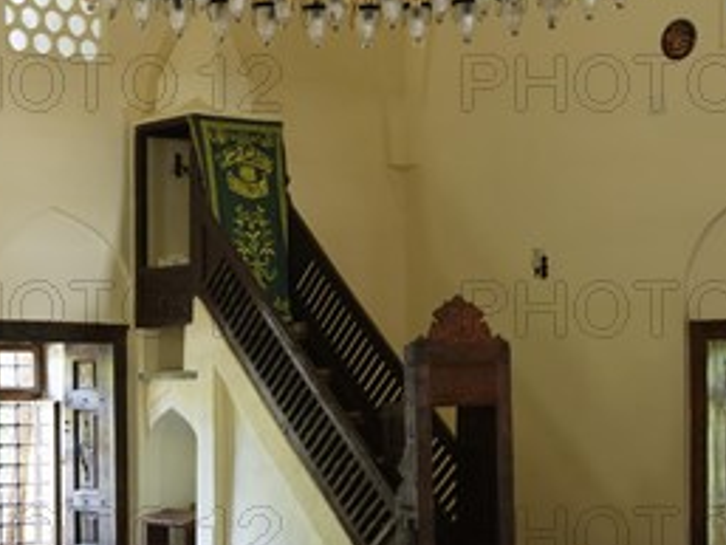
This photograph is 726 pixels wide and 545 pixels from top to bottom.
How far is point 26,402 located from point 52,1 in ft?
7.68

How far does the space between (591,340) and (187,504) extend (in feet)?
8.36

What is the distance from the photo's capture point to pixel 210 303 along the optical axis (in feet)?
31.5

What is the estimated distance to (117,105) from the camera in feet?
33.4

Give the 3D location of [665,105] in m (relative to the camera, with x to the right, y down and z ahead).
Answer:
(1.68, -0.94, 10.07)

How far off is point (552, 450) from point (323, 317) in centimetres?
166

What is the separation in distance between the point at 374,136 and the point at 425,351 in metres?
3.51

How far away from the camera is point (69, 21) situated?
10.0m

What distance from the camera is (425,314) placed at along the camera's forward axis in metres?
11.6

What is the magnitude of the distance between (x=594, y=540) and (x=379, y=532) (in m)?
2.39

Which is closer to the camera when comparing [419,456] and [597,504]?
[419,456]

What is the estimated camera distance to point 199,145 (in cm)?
987

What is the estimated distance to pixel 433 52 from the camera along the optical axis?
1148cm

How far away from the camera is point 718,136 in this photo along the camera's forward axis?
9807 mm

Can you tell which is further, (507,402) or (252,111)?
(252,111)

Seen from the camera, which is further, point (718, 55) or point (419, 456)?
point (718, 55)

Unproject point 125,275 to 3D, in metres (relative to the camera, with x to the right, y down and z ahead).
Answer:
(-1.37, 0.02, 10.18)

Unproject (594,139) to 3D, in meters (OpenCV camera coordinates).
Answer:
(1.34, -0.78, 10.46)

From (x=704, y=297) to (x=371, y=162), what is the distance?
2.58 meters

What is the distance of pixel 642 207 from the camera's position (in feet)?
33.5

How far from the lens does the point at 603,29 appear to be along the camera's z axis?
10.4 meters
